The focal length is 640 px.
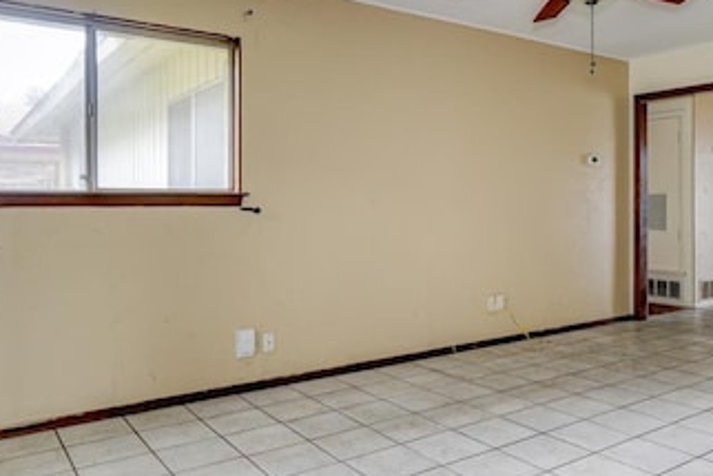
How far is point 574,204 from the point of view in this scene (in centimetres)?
584

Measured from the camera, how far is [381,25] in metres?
4.70

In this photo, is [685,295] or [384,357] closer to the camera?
[384,357]

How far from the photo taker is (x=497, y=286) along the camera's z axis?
212 inches

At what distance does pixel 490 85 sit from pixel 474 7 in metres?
0.78

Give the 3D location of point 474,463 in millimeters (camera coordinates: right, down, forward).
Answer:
(564, 1046, 2956)

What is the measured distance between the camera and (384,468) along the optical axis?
296cm

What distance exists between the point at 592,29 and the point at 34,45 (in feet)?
13.4

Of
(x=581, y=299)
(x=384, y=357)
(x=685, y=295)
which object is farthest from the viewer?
(x=685, y=295)

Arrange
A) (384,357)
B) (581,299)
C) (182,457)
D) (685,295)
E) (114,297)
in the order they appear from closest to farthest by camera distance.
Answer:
(182,457) < (114,297) < (384,357) < (581,299) < (685,295)

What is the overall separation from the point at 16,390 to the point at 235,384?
1193mm

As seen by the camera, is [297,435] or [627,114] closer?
[297,435]

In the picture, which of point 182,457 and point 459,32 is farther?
point 459,32

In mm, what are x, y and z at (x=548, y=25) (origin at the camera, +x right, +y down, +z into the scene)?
(1600, -1767, 5047)

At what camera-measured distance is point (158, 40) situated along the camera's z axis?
403 centimetres

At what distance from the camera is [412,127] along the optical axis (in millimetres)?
4869

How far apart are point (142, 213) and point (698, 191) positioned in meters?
6.05

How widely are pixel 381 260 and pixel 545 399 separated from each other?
1569 millimetres

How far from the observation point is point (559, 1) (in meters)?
3.47

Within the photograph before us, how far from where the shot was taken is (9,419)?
359cm

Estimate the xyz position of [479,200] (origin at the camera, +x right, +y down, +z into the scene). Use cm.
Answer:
(105, -32, 525)

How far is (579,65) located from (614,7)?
1.33 metres

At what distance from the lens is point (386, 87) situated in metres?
4.73
